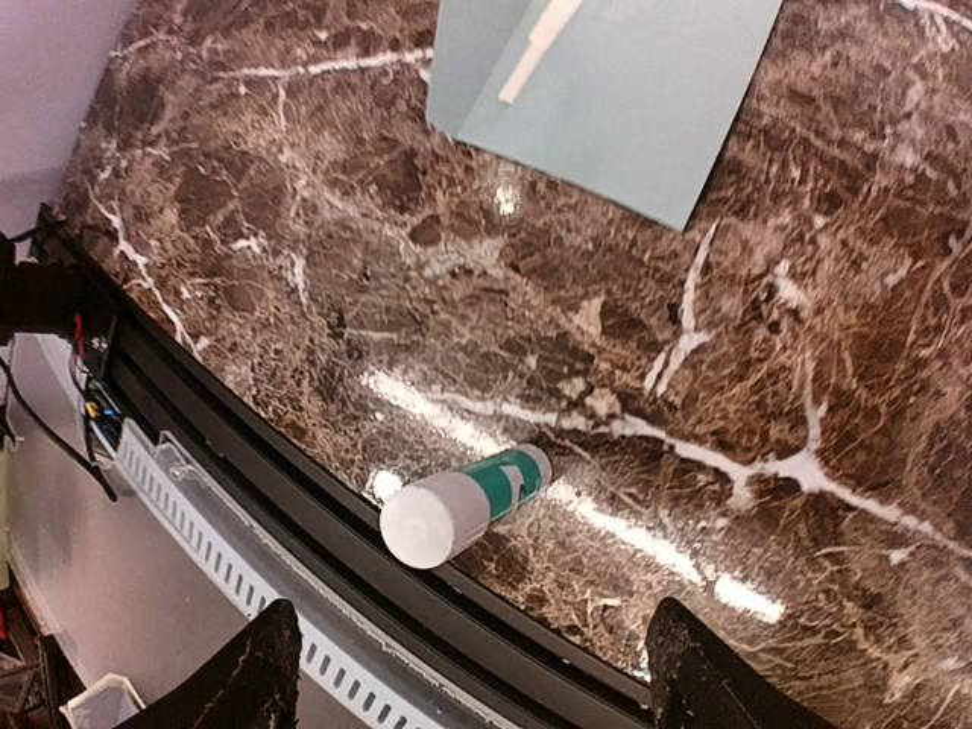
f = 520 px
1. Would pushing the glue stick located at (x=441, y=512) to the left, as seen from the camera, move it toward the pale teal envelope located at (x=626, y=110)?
no
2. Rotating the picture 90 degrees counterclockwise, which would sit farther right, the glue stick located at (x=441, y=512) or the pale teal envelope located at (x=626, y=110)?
the glue stick
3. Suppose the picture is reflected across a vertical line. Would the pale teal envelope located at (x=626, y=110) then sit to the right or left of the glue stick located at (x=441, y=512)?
left
